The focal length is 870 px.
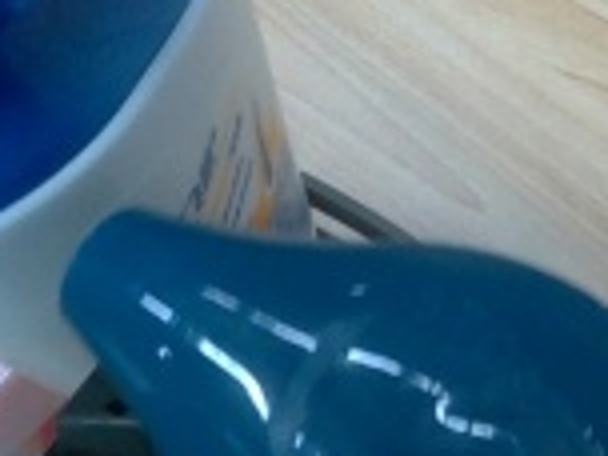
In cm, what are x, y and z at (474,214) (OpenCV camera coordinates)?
(4.5, -0.4, 22.4)

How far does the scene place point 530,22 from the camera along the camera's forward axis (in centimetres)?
24.5

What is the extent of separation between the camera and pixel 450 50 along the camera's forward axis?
24.4cm

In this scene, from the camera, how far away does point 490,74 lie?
0.24m

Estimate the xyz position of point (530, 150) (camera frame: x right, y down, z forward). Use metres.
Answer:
(0.061, -0.021, 0.230)

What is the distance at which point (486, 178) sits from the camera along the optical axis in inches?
8.96

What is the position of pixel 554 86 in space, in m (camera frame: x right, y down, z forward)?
(0.069, -0.039, 0.236)

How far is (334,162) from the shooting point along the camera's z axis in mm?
234

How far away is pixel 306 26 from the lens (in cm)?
25.1

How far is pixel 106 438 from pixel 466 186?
0.17 meters

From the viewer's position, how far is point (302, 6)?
254 millimetres

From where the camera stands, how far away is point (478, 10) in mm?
248

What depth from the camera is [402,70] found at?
0.24 metres
